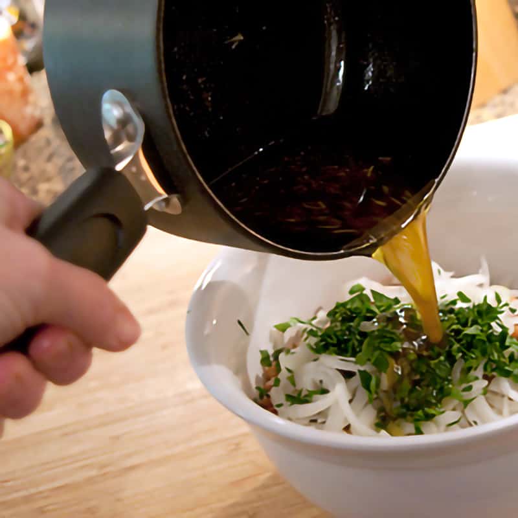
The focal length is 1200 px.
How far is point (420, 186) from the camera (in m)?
0.589
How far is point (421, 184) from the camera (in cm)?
59.0
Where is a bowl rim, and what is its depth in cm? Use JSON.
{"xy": [516, 419], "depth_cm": 47.4}
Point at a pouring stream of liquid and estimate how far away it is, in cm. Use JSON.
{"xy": [414, 272], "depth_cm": 58.7}
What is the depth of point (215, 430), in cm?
62.7
